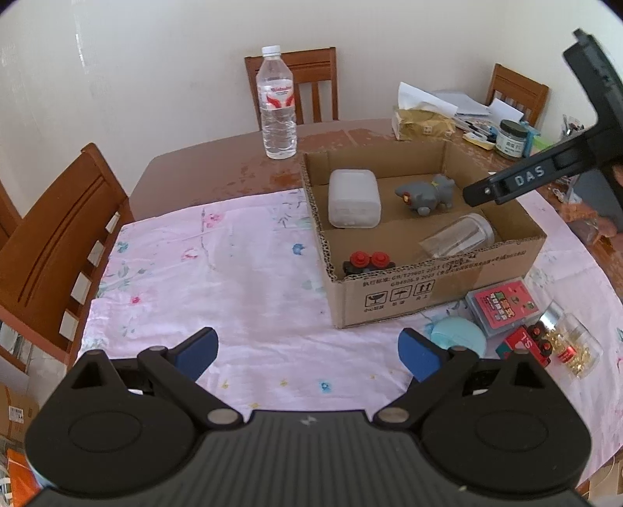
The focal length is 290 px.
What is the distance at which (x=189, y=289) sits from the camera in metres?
0.324

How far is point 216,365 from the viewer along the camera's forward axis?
0.257m

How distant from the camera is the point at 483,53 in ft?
3.393

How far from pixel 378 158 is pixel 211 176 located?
30.7cm

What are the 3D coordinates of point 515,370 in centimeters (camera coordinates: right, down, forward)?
(6.6, 3.4, 7.0)

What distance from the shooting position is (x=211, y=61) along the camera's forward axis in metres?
0.955

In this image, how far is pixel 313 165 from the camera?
1.344 feet

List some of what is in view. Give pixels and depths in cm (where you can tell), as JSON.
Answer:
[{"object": "white plastic container", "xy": [353, 196], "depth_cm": 32.8}, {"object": "grey toy animal", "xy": [426, 193], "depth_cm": 33.6}, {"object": "red card pack", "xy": [502, 309], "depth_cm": 24.9}, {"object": "clear jar", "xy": [460, 235]}, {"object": "teal round case", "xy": [460, 335], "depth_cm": 23.9}, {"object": "open cardboard box", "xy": [428, 297], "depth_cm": 26.6}]

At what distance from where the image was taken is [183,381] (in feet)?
0.237

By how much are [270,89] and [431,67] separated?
117.4 centimetres

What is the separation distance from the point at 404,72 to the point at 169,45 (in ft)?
3.527

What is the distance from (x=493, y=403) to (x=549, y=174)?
0.156 meters

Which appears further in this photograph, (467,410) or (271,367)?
(271,367)

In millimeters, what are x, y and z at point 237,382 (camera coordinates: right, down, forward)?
(-65, 111, 246)

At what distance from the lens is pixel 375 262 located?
0.924 ft

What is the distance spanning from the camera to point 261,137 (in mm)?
622

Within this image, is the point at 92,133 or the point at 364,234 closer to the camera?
the point at 364,234

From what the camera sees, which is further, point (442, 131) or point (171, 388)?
point (442, 131)
